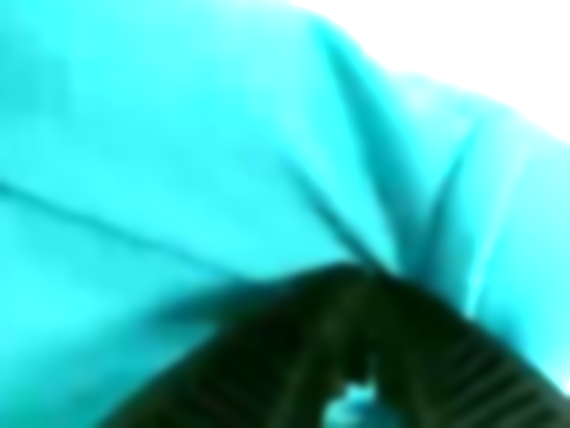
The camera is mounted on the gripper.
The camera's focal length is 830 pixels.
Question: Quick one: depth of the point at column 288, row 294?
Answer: 4.7 inches.

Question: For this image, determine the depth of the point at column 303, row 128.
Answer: 4.6 inches.

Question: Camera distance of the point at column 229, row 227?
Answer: 4.8 inches.

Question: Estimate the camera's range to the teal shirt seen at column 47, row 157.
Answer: 4.7 inches.

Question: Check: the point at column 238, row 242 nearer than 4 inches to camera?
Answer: Nope.

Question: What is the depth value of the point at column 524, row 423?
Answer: 3.7 inches.

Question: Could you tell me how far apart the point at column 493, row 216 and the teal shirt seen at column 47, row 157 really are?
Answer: 2.4 inches.

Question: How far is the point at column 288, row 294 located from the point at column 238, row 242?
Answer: 0.4 inches.

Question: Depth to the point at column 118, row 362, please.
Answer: 5.0 inches.

